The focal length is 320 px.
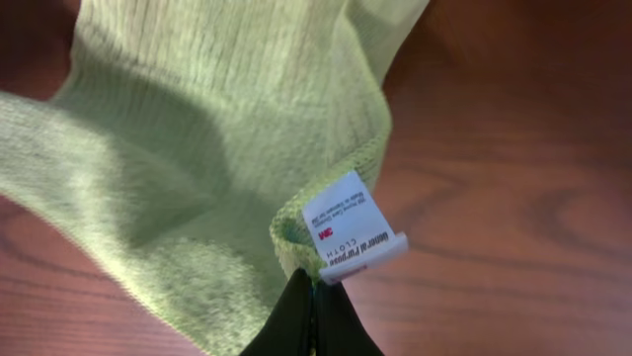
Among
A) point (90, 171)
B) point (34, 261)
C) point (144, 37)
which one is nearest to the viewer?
point (90, 171)

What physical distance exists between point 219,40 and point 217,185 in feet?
0.337

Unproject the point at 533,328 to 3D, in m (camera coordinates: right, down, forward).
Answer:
(0.155, 0.106, 0.222)

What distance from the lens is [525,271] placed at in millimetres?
221

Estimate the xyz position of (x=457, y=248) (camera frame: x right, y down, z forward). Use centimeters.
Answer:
(10.2, 5.1, 22.5)

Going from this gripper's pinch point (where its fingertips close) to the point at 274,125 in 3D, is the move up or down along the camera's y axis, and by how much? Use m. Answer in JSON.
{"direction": "up", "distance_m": 0.071}

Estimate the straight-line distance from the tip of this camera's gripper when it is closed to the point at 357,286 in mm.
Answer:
151

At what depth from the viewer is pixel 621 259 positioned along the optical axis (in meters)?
0.214

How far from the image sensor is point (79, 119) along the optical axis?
22.7 cm

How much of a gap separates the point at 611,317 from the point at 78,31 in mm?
437

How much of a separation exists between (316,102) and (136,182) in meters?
0.132

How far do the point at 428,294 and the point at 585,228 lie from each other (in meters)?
0.114

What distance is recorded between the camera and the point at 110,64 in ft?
0.791

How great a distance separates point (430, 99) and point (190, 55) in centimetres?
17.4

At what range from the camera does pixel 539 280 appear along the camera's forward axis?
0.723 feet

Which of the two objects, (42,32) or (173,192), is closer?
(173,192)

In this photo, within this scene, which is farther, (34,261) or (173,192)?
(34,261)

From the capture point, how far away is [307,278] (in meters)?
0.085

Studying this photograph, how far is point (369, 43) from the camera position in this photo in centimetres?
20.4

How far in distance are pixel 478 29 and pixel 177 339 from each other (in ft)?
1.050

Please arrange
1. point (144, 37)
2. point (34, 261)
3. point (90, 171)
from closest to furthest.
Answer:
1. point (90, 171)
2. point (144, 37)
3. point (34, 261)

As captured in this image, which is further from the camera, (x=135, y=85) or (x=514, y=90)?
(x=135, y=85)

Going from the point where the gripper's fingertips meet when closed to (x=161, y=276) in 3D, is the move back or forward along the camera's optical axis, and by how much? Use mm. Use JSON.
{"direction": "forward", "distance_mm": 102}

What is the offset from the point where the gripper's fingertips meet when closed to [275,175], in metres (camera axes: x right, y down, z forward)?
(-0.026, -0.036, 0.128)

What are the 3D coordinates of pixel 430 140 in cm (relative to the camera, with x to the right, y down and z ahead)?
(8.2, -2.5, 22.4)

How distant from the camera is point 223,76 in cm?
22.8

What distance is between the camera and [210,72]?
0.754 feet
